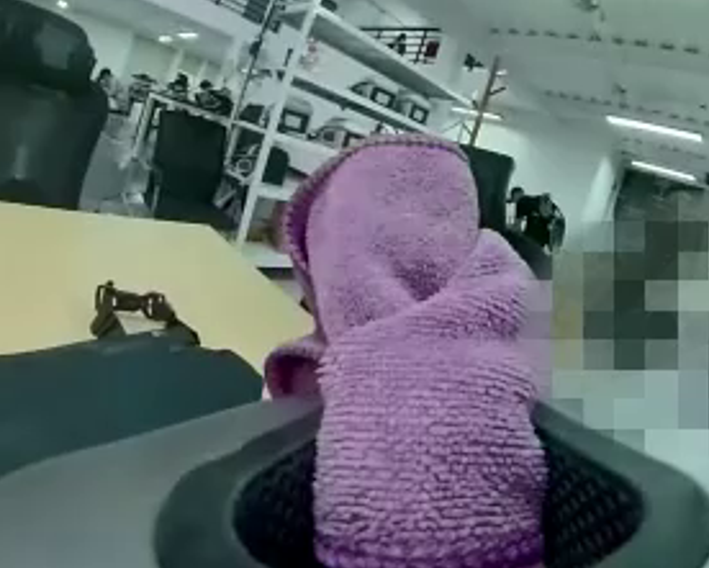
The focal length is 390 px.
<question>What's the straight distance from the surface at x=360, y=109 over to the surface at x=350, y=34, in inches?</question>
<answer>25.2 in</answer>
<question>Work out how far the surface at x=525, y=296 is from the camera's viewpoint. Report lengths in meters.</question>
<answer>0.095 m</answer>
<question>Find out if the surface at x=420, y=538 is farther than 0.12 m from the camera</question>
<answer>No</answer>
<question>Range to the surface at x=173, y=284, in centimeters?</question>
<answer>70.8 cm</answer>
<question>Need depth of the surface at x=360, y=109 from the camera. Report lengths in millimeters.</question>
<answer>2797 mm</answer>
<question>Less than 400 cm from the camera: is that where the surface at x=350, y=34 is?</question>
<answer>Yes</answer>
